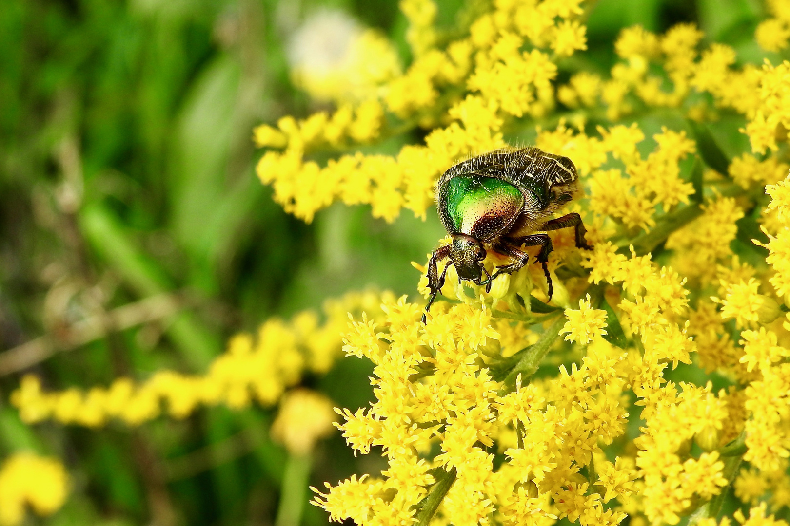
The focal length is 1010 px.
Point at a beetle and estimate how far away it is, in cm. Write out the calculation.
Position in the image: (502, 213)
Endpoints: (427, 270), (571, 161)
Apparent size = sqrt((571 - 427)^2 + (270 - 161)^2) = 181 px
Physical size ≈ 1.5 cm
Depth = focal length * physical size / apparent size = 1010 * 1.5 / 181 = 8.4 cm
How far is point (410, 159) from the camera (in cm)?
9.5
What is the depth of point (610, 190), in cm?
8.6
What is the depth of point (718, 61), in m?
0.100
